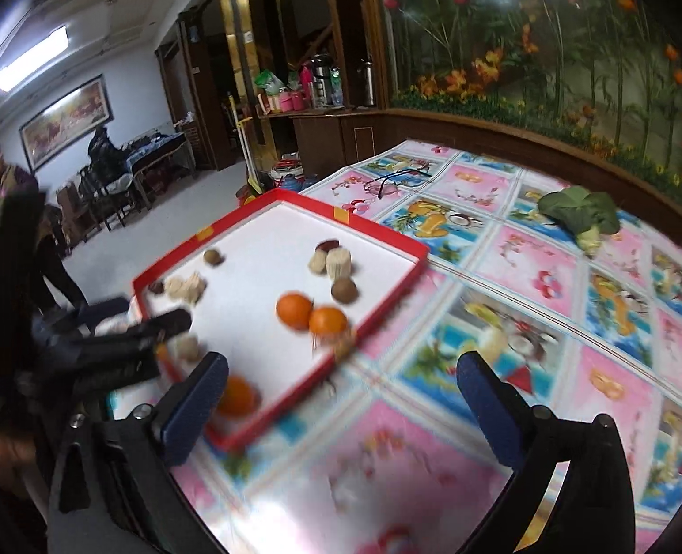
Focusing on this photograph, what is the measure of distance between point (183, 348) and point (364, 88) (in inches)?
63.70

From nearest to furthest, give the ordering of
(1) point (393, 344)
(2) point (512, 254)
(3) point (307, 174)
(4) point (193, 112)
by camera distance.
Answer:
(1) point (393, 344), (2) point (512, 254), (3) point (307, 174), (4) point (193, 112)

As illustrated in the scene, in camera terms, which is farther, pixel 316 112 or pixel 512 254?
pixel 316 112

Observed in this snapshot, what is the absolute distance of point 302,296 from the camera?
22.6 cm

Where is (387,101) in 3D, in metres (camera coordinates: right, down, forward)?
(0.248, -0.933, 1.218)

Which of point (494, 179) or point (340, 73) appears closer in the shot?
point (494, 179)

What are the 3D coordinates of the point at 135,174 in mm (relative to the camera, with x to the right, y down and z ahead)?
(-2489, -1251, 2432)

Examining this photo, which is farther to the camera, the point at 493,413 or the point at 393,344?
the point at 393,344

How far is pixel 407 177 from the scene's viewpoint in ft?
1.515

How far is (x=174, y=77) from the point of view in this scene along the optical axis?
298.2cm

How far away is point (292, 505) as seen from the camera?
0.131 m

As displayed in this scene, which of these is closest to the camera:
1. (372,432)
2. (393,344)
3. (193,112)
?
(372,432)

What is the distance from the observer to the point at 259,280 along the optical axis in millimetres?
287

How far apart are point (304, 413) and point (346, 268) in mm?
142

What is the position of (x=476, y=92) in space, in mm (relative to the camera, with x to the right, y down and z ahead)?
(612, -830, 905)

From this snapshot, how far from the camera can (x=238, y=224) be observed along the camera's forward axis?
369 millimetres

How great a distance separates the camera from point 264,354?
22.0 cm

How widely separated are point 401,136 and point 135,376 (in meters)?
1.468

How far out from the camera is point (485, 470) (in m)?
0.131

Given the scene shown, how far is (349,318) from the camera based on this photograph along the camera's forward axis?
0.243 meters

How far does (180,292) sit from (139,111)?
501.7 centimetres

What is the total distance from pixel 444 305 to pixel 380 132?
53.39 inches

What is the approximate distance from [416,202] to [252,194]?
1.982 metres
